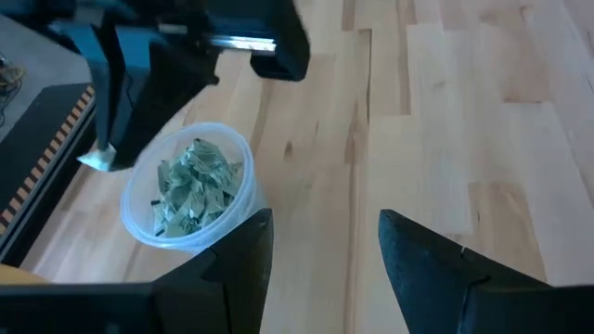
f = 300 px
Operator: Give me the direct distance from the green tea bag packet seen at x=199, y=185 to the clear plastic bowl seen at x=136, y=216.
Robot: 4.9 cm
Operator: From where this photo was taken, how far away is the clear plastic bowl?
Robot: 21.8 cm
